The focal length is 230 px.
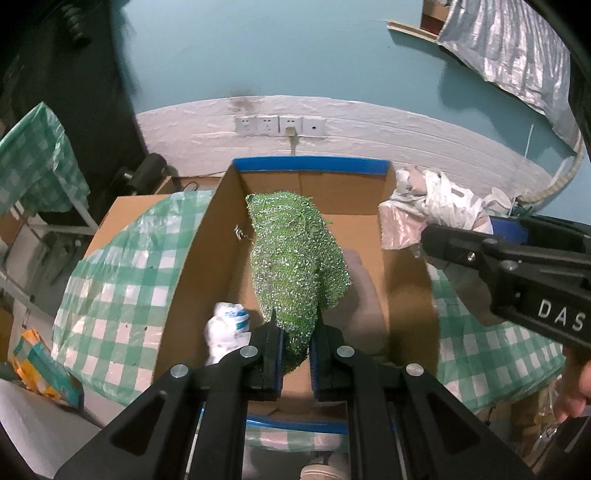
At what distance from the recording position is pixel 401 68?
1.610 ft

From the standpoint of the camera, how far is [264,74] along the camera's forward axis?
0.589 metres

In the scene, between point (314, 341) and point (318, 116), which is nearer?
point (314, 341)

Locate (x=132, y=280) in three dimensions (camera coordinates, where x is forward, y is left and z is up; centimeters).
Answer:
(31.8, 28.0, -5.4)

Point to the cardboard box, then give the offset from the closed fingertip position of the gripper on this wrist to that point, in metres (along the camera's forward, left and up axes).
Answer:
(207, 266), offset (0.118, 0.100, 0.015)

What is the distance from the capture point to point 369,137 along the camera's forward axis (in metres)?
0.737

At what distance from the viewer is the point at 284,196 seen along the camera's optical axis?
132mm

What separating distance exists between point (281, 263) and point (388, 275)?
0.223m

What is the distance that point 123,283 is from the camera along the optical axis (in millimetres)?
311

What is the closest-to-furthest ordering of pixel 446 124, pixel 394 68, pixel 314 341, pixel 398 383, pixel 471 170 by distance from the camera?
pixel 398 383
pixel 314 341
pixel 394 68
pixel 446 124
pixel 471 170

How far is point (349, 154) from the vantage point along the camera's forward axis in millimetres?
815

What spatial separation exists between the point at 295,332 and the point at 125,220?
18.28 inches

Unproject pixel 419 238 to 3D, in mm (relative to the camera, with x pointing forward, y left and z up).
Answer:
(121, -75, 6)

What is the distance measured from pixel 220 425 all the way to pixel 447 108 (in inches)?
36.98

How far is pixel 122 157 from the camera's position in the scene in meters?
0.703

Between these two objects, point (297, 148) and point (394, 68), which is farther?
point (297, 148)

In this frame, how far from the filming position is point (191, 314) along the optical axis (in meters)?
0.210

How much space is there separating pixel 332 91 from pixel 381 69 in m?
0.188

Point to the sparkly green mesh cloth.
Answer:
(295, 258)
